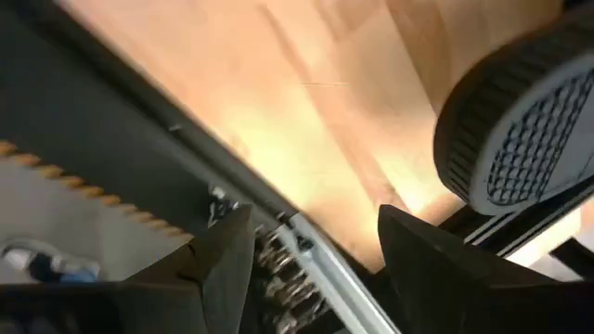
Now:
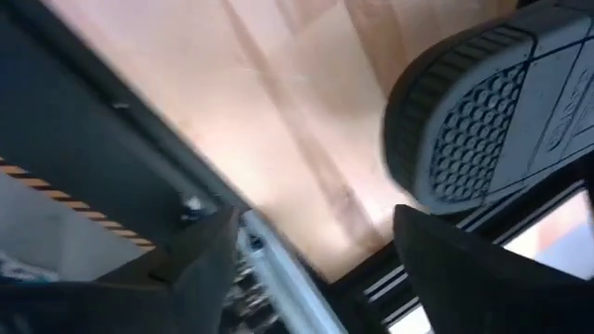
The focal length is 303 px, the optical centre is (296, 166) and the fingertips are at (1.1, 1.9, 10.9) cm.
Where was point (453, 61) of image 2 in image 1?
[518, 72]
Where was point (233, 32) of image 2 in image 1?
[277, 43]
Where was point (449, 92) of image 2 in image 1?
[514, 105]
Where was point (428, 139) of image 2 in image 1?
[489, 151]
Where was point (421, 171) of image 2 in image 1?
[480, 180]
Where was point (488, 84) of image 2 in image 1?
[554, 94]
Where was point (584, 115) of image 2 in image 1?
out of view
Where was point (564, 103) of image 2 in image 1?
out of view
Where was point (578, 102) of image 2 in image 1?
out of view
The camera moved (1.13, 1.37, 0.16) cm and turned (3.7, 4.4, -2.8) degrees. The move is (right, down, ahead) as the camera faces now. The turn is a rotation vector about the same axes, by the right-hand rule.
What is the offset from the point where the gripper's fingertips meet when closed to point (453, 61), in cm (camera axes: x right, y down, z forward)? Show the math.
Same point in image 1: (518, 72)
Lens distortion: small
Corrected for the turn = (518, 72) rotated by (-3.7, -4.4, 2.8) degrees = (484, 107)
Disparity in y = 107 - 61 = 46 px
Pixels from centre = 107 - 166 = -59 px
Depth = (focal length * move down - pixels from centre * move ahead) / disparity = (303 * 1.37 - (-59) * 0.16) / 46 = (415.11 - (-9.44)) / 46 = 424.55 / 46 = 9.2 cm
Right of the camera = (x - centre x) * depth / focal length = (453 - 296) * 9.2 / 303 = 4.8 cm
Down from the camera = (y - centre y) * depth / focal length = (61 - 166) * 9.2 / 303 = -3.2 cm
From the fingertips = (right, down, depth) - fingertips = (4.8, -3.2, 9.2) - (1.1, 1.9, 10.9) = (3.7, -5.1, -1.7) cm
Would closing now pinch that exact spot? no
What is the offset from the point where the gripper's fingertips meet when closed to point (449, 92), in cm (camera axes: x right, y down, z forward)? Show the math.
Same point in image 1: (514, 105)
Lens distortion: small
Corrected for the turn = (514, 105) rotated by (-3.7, -4.4, 2.8) degrees = (481, 137)
Disparity in y = 137 - 92 = 45 px
Pixels from centre = 137 - 166 = -29 px
Depth = (focal length * move down - pixels from centre * move ahead) / disparity = (303 * 1.37 - (-29) * 0.16) / 45 = (415.11 - (-4.64)) / 45 = 419.75 / 45 = 9.3 cm
Right of the camera = (x - centre x) * depth / focal length = (449 - 296) * 9.3 / 303 = 4.7 cm
Down from the camera = (y - centre y) * depth / focal length = (92 - 166) * 9.3 / 303 = -2.3 cm
From the fingertips = (right, down, depth) - fingertips = (4.7, -2.3, 9.3) - (1.1, 1.9, 10.9) = (3.6, -4.2, -1.6) cm
Would closing now pinch that exact spot? no
